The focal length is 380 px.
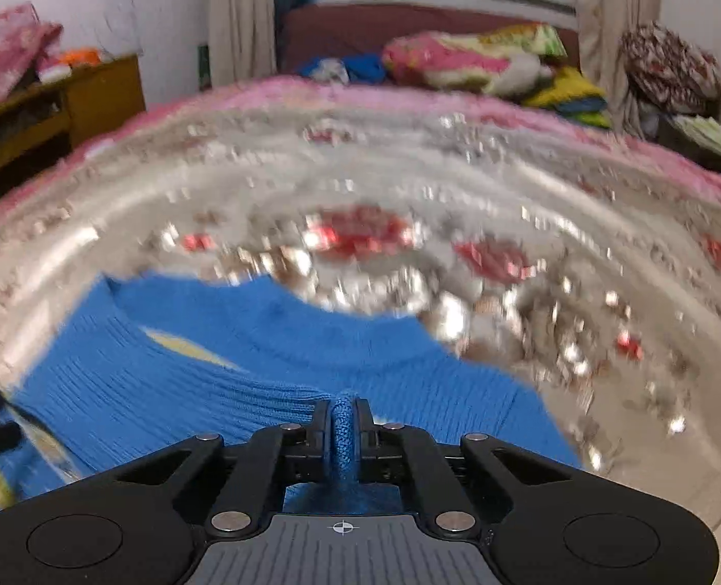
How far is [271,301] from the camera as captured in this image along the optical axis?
0.869 feet

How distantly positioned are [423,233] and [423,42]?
4.838 ft

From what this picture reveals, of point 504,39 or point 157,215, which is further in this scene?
point 504,39

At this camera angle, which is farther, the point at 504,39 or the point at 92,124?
the point at 504,39

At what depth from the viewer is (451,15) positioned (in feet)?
4.896

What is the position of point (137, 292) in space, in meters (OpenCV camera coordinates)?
(-0.178, -0.002, 0.269)

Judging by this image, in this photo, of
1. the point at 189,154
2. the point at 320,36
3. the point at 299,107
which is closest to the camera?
the point at 189,154

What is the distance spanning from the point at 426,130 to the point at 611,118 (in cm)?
133.0

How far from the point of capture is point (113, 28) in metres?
1.262

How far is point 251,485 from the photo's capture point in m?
0.064

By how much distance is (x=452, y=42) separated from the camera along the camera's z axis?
54.44 inches

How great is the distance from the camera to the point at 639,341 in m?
0.260

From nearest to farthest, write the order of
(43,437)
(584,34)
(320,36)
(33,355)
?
(43,437) < (33,355) < (584,34) < (320,36)

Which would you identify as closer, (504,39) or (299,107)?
(299,107)

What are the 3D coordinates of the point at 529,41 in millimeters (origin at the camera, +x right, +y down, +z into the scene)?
(742, -1106, 1280)

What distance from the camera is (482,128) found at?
2.033 feet

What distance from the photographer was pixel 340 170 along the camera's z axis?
47.6 centimetres

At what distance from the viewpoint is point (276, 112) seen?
2.441ft

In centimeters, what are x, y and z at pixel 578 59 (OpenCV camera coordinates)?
(105.6, -114.1, 136.3)

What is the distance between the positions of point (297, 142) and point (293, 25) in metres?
1.818

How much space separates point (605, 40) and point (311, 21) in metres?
1.546

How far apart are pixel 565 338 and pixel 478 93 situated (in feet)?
4.390

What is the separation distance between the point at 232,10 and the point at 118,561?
2.386m
